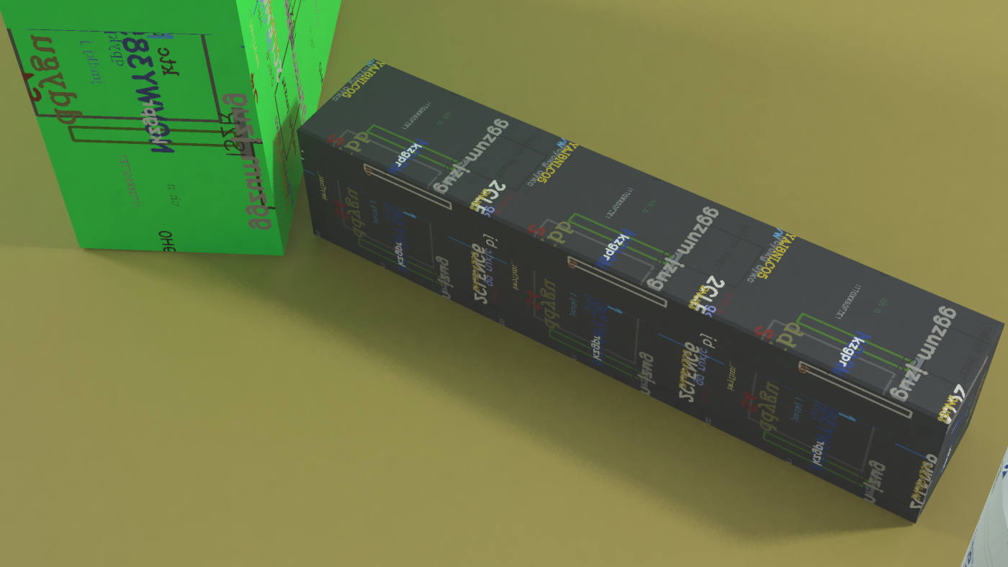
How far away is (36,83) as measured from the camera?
1.350 ft

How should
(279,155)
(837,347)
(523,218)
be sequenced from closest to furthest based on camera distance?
(837,347)
(523,218)
(279,155)

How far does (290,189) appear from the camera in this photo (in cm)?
46.3

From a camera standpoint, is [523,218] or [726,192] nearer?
[523,218]

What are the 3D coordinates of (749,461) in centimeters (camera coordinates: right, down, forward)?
(6.6, 4.8, 40.5)

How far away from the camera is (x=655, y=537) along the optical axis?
1.278ft

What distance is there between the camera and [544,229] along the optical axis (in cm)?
40.2

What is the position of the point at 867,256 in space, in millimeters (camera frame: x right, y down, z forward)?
(109, -8, 453)

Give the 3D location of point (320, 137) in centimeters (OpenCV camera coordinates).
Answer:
(-5.2, -4.1, 42.7)

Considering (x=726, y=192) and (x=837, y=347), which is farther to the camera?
(x=726, y=192)

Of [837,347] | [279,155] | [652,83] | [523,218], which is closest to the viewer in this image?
[837,347]

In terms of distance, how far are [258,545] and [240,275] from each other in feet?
0.31

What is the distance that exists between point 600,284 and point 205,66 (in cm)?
12.0

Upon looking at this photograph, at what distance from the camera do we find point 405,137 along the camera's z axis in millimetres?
426

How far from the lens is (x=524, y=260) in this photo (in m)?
0.41

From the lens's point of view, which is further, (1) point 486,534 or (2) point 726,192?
(2) point 726,192

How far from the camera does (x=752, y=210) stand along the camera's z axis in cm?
46.7

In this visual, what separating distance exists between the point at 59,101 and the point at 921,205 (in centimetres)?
25.8

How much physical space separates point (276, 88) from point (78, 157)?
0.06 meters

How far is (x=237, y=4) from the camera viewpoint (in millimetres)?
387

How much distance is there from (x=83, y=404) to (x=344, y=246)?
0.294 feet

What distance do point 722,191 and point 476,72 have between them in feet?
0.32

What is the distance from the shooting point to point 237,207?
0.44 meters
